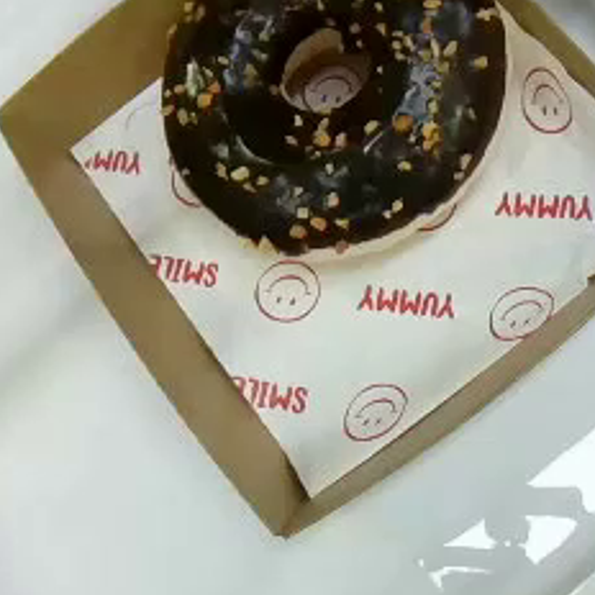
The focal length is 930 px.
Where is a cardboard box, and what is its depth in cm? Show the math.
Location: (116, 57)
Endpoints: (131, 341), (542, 12)
Size in the image = √((542 − 131)² + (341 − 12)²) = 526 px
Actual size ≈ 13.8 cm
Depth = focal length × actual size / size in the image = 930 × 13.8 / 526 = 24.4 cm
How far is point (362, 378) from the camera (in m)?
0.245
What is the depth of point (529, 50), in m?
0.246
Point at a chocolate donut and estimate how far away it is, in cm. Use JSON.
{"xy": [337, 52], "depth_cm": 23.5}
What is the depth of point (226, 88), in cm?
22.9
